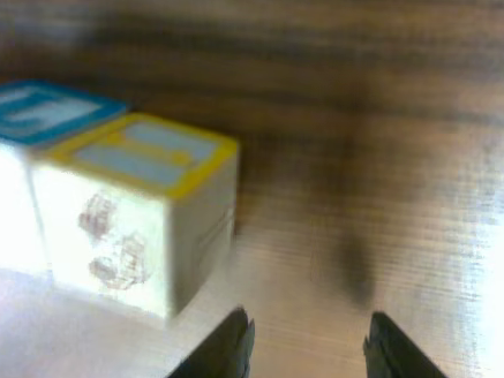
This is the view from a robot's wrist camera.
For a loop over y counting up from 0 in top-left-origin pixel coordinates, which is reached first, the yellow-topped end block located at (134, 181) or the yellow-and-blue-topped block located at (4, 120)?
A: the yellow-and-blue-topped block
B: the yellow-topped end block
A: the yellow-and-blue-topped block
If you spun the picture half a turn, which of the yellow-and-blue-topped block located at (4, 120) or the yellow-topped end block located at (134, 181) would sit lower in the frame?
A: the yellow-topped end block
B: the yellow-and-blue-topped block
B: the yellow-and-blue-topped block
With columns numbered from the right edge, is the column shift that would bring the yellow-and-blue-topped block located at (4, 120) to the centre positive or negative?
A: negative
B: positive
A: negative
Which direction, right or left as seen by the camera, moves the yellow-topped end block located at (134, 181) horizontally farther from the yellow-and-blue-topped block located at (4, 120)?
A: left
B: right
B: right
